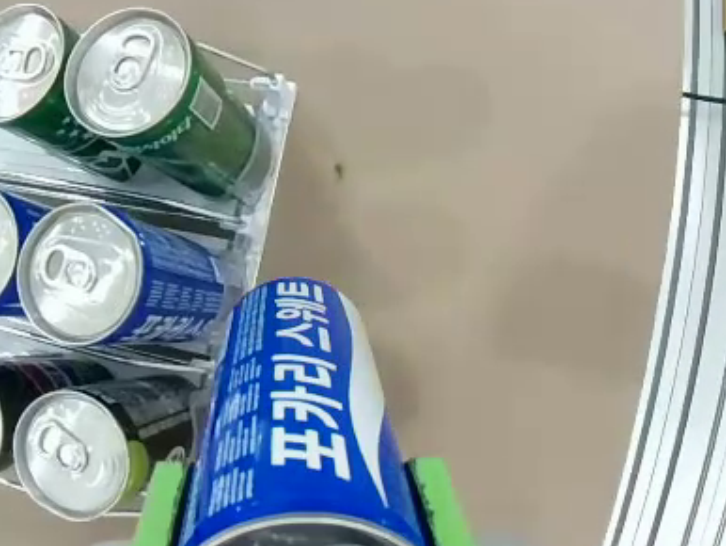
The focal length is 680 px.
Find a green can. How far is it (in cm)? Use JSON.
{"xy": [143, 87], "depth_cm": 23.8}
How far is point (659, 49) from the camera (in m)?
0.342
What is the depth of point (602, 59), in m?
0.348
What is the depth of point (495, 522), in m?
0.340
